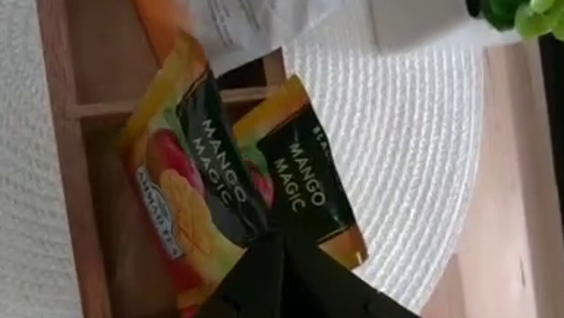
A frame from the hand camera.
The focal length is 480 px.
The camera sees the surface at (460, 109) at a depth of 10 in.
Seen from the camera, the surface at (24, 71) lies at a depth of 7 in.
A string stretched from the surface at (201, 35) to the surface at (418, 213) would measure 5 in.
The range from the camera to the surface at (62, 271) is 7 in.
The photo places the surface at (494, 198) at a depth of 10 in.
From the camera's viewpoint, the closer of the surface at (418, 213) and the surface at (135, 82) is the surface at (135, 82).
The photo places the surface at (201, 35) at a depth of 7 in.
